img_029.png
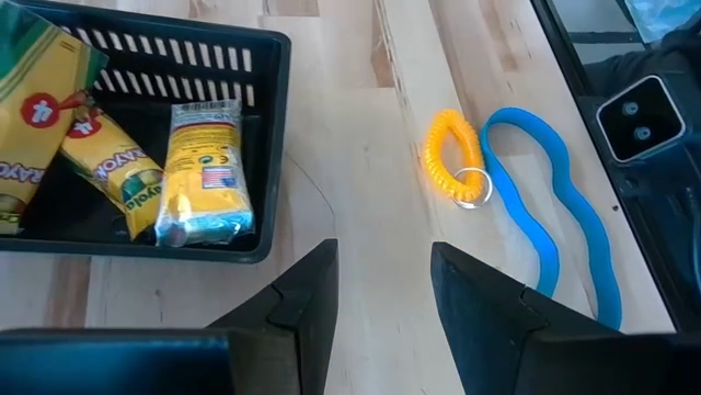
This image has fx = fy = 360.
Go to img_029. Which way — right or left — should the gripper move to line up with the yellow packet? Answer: left
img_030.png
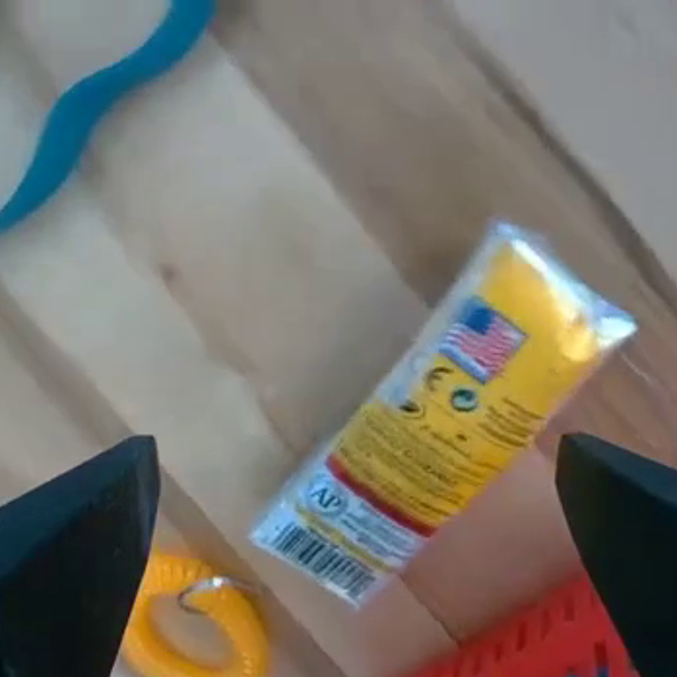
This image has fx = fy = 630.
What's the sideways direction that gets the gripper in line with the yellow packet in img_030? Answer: right
